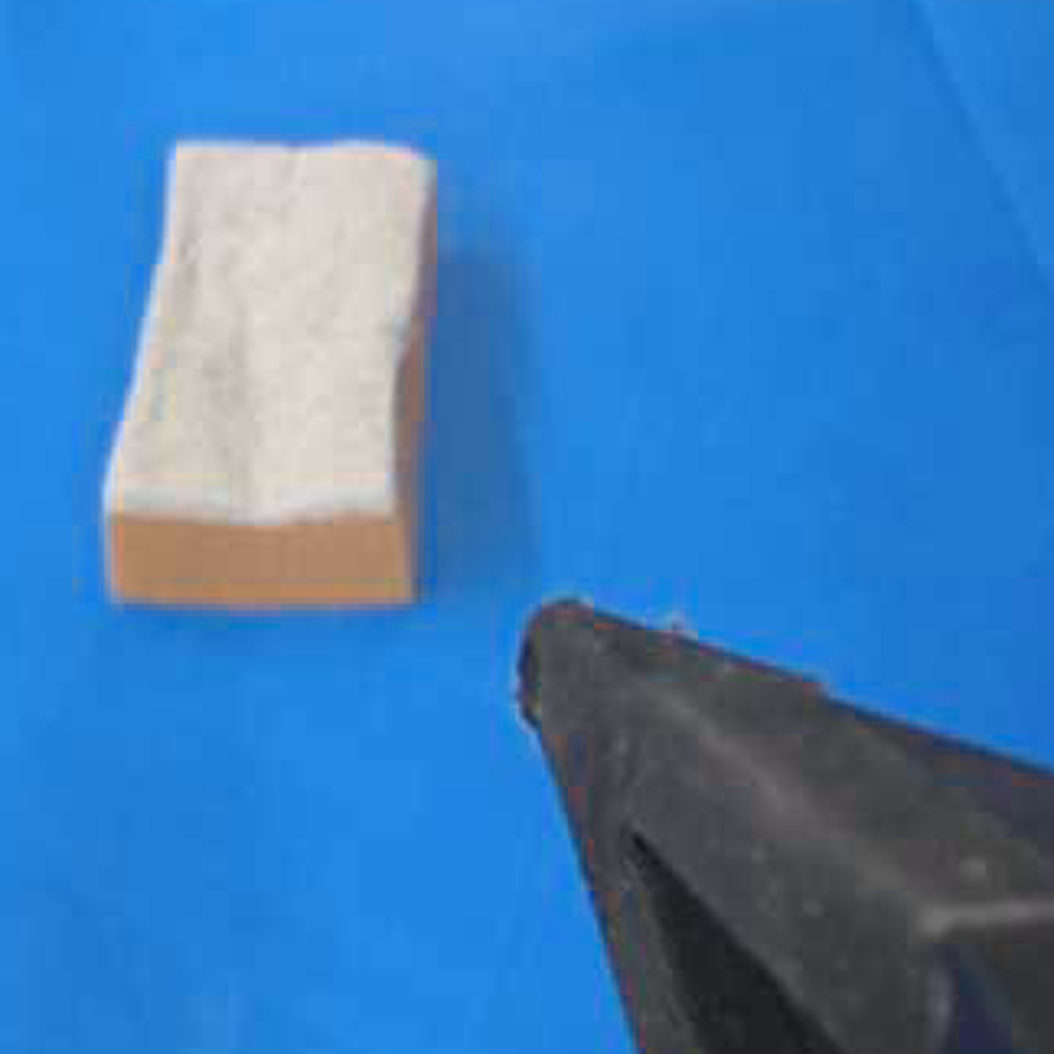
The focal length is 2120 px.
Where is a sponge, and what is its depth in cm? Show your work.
Position in the image: (269, 367)
Edges: (136, 366), (426, 384)
Size in pixels = √((426 - 136)² + (384 - 366)²) = 291 px
Actual size ≈ 5.8 cm
Depth = focal length · actual size / size in pixels = 2120 · 5.8 / 291 = 42.3 cm
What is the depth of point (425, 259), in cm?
43.2
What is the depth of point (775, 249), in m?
0.45
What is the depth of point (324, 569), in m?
0.40
